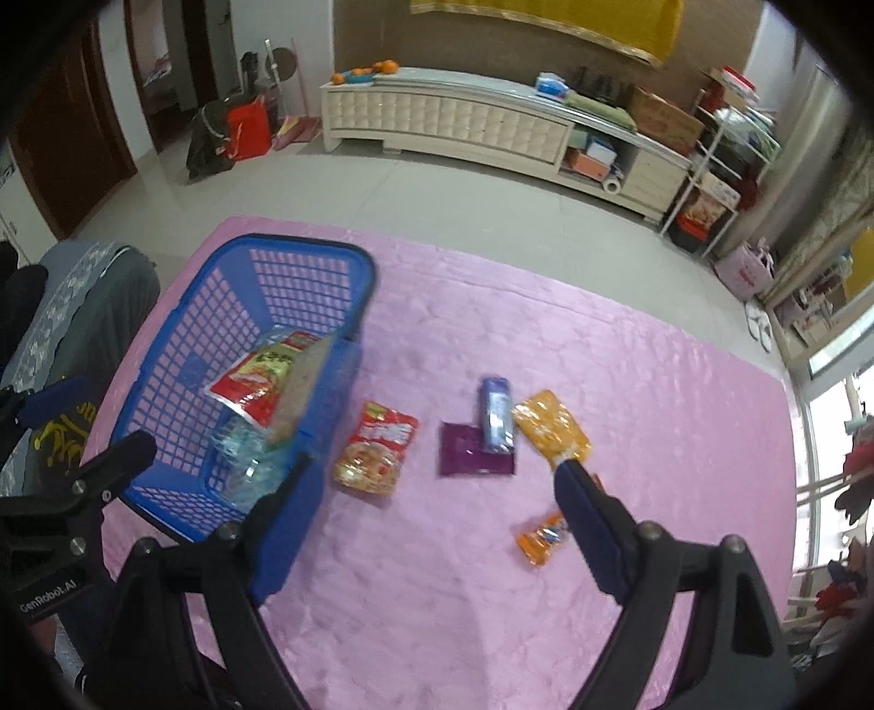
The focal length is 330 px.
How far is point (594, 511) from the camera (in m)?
0.080
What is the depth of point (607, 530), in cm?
7.2
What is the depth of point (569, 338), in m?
0.397
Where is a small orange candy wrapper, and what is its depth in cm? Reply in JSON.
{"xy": [544, 420], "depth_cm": 34.1}
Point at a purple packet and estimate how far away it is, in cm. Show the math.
Location: (462, 454)
Endpoints: (476, 426), (476, 474)
Size in pixels = 474 - 426 = 48 px
Actual size ≈ 4.8 cm
Distance from the camera = focal length * actual size / size in pixels = 330 * 4.8 / 48 = 33.0 cm
